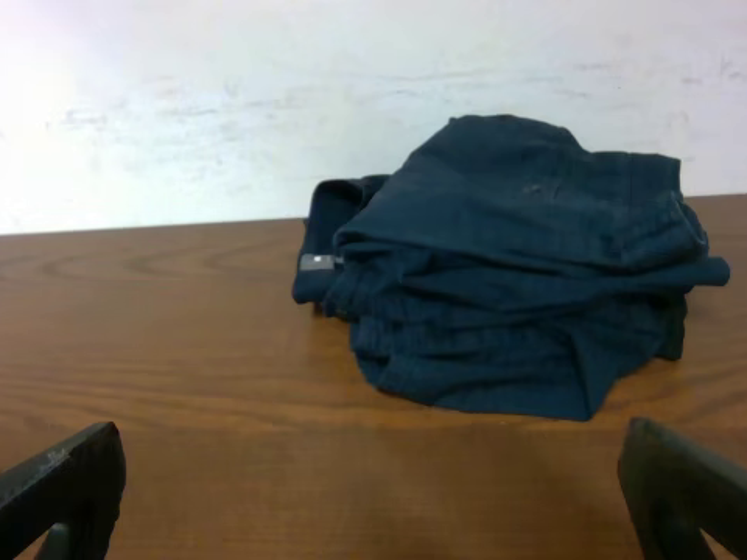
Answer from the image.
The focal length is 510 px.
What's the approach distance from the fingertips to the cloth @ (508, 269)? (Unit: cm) 24.8
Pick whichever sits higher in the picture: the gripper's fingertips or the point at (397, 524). the gripper's fingertips
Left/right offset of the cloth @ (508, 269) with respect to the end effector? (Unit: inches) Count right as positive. 3.8
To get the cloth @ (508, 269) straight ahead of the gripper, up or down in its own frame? down
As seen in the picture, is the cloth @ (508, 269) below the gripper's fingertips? no
